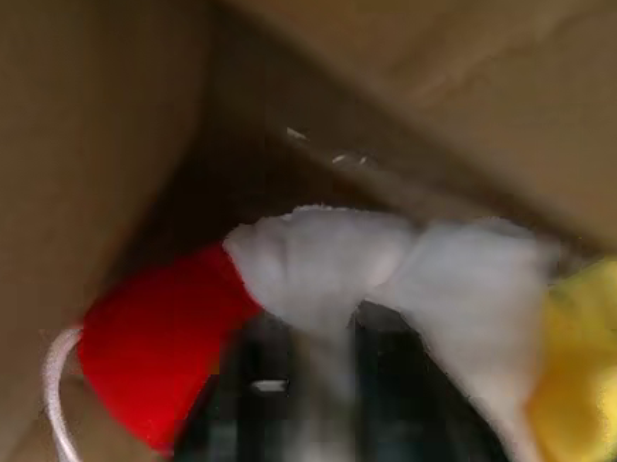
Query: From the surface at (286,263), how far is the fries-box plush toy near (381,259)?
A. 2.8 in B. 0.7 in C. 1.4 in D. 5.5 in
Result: B
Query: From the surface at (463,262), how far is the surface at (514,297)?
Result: 0.5 in.
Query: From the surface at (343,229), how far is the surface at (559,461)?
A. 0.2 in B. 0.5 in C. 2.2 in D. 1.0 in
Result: C
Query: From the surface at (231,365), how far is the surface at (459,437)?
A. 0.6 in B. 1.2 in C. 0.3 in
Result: B
